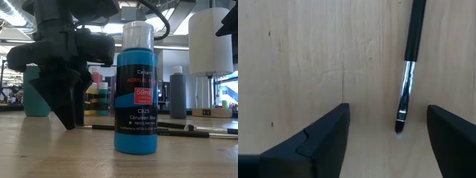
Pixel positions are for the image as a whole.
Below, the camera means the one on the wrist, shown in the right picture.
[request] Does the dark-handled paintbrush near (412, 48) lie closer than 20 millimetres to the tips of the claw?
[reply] no
